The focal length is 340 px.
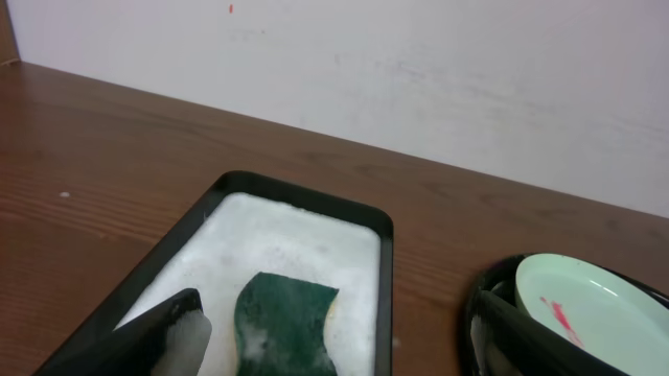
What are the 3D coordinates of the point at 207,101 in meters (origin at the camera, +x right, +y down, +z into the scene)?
(-0.215, -0.145, 0.565)

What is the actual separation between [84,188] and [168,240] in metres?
0.15

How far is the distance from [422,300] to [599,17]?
1.540ft

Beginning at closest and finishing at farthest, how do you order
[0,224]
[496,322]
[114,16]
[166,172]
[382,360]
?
[496,322] → [382,360] → [0,224] → [166,172] → [114,16]

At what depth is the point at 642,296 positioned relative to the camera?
36.9cm

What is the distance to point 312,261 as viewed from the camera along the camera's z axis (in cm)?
31.8

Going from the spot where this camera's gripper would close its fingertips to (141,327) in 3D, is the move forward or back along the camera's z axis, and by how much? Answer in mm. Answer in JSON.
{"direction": "back", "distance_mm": 26}

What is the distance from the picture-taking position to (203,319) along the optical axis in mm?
102

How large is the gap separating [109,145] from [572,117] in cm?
68.4

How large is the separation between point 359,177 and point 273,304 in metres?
0.29

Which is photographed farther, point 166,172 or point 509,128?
point 509,128

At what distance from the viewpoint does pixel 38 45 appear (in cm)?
52.7

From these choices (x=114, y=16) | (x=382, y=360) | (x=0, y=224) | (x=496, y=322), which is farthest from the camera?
(x=114, y=16)

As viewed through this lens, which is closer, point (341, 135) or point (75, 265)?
point (75, 265)

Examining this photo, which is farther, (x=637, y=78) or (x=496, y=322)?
(x=637, y=78)

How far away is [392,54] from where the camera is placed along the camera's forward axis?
1.674 ft

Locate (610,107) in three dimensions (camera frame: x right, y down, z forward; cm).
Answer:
(43.9, -13.1, 53.7)

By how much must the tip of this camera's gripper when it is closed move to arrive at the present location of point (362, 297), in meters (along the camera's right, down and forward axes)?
(0.024, 0.062, 0.203)

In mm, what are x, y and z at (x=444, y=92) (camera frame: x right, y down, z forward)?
(172, -153, 538)

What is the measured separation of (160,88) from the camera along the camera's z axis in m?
0.56

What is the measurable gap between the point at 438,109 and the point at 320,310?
1.358 feet

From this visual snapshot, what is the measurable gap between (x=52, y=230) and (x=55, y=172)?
95mm

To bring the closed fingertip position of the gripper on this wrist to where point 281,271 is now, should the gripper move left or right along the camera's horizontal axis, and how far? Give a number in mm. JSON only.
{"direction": "left", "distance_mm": 47}

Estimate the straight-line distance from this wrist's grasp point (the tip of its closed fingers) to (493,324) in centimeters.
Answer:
4.2

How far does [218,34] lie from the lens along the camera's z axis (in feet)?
1.66

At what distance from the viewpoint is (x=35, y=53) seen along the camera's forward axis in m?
0.53

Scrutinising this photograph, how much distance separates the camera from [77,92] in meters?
0.52
